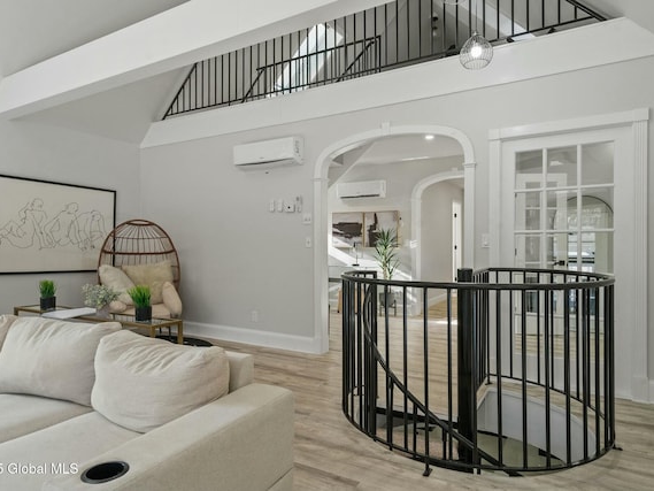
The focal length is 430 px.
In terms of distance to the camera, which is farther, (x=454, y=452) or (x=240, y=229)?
(x=240, y=229)

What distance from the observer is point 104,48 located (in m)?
3.30

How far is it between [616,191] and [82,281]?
5502 millimetres

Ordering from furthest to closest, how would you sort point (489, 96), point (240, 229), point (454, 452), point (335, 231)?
point (335, 231), point (240, 229), point (489, 96), point (454, 452)

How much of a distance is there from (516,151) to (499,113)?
0.34 m

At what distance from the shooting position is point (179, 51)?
281 cm

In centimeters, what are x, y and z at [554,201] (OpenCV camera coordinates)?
(180, -35, 337)

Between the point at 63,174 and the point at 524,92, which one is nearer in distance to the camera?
the point at 524,92

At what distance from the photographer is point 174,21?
286 cm

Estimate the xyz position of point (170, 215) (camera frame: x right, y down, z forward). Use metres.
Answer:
(-2.00, -0.38, 5.48)

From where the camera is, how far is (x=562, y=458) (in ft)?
9.65

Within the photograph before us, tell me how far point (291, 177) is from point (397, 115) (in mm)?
1279

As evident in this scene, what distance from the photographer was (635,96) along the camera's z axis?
3.00 metres

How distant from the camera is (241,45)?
2709 millimetres

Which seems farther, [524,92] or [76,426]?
[524,92]

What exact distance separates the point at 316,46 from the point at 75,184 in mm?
3564

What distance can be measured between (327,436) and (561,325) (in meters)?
2.22

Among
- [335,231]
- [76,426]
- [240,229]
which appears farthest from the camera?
[335,231]

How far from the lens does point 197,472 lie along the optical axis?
4.27 feet

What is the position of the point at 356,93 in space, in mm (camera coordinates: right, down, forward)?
(289, -1463, 4112)

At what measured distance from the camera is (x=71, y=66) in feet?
11.7

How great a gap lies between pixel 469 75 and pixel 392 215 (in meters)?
4.12

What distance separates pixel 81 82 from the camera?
3.46 meters
